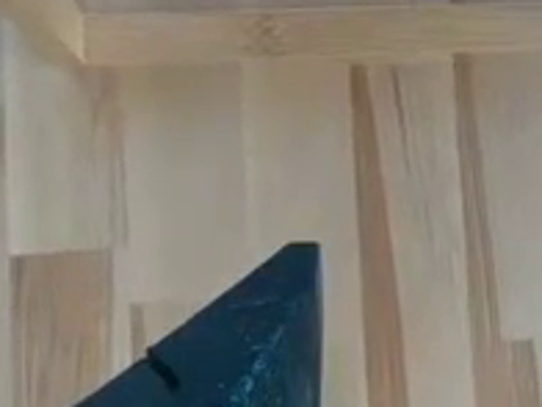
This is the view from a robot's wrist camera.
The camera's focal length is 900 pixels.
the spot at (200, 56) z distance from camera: 36 cm
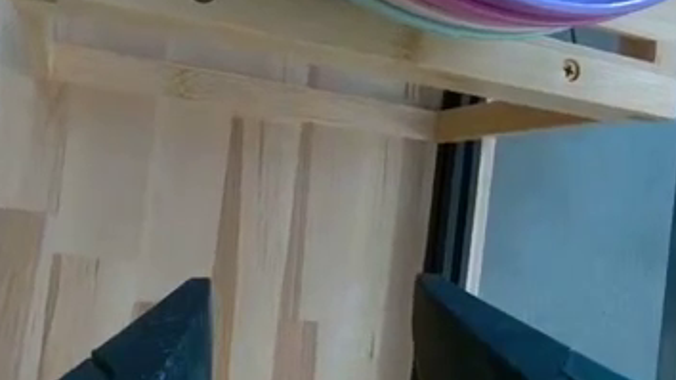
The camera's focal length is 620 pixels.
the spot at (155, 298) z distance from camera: 34 cm
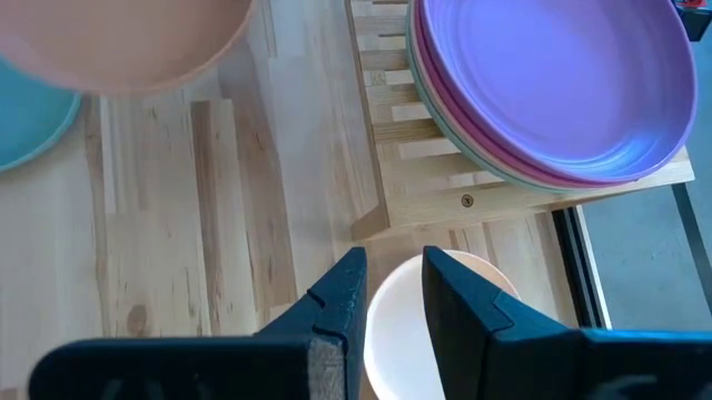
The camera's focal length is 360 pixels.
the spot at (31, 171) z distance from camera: 35 cm
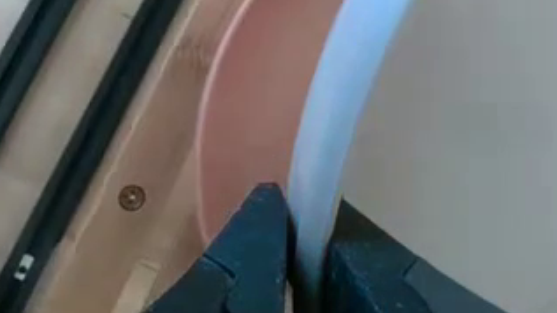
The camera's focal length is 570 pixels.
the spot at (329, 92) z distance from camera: 8 cm
